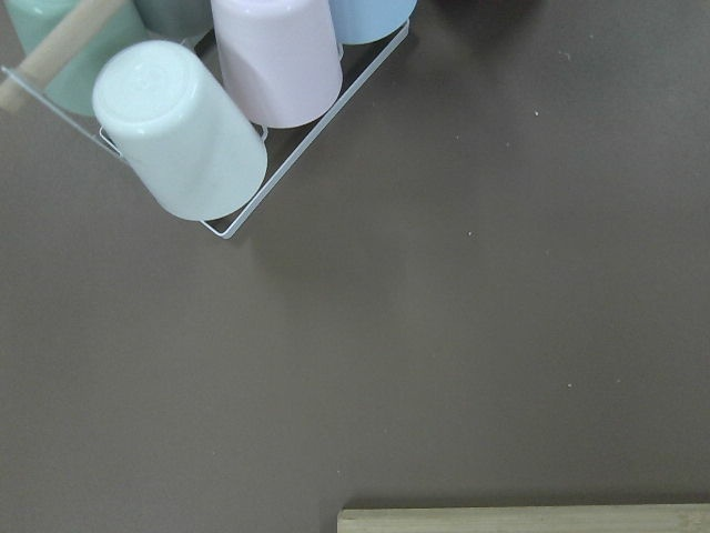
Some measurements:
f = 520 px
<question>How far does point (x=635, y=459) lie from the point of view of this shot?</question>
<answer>37.1 centimeters.</answer>
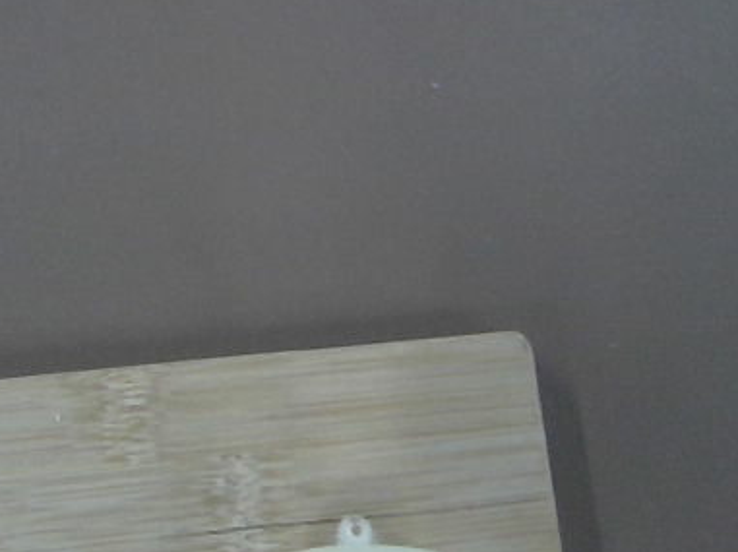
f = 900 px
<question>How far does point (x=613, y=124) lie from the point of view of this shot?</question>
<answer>21.8 centimeters.</answer>
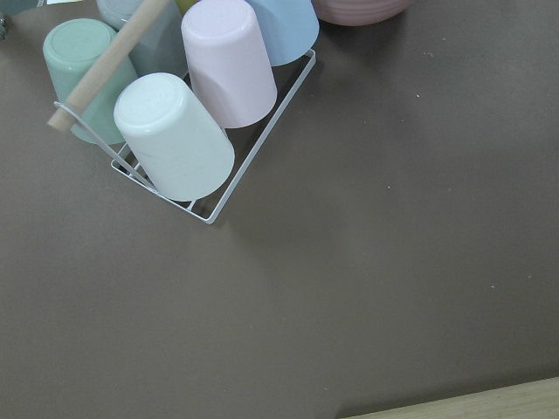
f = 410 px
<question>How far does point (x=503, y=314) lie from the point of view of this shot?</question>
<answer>36.8 centimeters.</answer>
